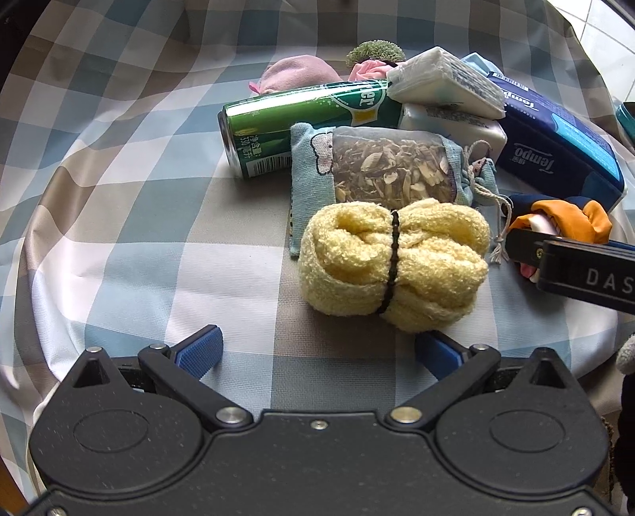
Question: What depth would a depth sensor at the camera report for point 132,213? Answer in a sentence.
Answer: It's roughly 18.7 cm from the lens.

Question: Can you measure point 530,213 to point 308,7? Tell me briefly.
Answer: Approximately 42.2 cm.

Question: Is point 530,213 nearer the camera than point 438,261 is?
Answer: No.

